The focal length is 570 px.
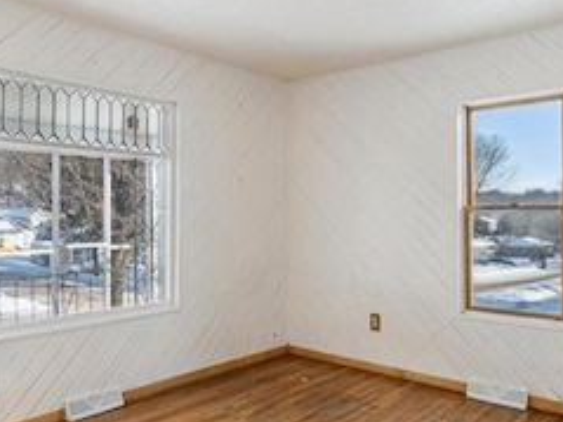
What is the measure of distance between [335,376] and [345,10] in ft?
9.34

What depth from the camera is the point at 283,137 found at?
539 centimetres

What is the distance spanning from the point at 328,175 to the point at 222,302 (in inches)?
58.0

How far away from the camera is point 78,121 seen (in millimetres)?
3826

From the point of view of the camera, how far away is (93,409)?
3694mm

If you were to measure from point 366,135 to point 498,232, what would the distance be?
1.33m

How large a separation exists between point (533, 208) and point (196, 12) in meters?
2.68

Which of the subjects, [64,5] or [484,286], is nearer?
[64,5]

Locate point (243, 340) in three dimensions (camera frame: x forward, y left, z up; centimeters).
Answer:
(494, 35, -112)

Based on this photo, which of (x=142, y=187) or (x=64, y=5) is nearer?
(x=64, y=5)

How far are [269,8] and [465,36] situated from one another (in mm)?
1523

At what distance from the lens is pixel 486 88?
4288 millimetres

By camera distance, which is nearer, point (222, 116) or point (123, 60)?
point (123, 60)

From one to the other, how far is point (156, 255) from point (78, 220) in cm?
73

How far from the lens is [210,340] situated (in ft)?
15.2

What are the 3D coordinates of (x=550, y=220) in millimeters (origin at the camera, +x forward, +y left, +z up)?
(4109, -1859, -67)

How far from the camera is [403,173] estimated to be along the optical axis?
4703 mm

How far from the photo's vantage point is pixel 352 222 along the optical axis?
5.01 m

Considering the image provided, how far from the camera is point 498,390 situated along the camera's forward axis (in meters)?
4.15

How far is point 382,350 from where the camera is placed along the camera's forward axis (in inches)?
189

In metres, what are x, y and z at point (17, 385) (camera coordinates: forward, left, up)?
(3.37, 1.60, -1.05)
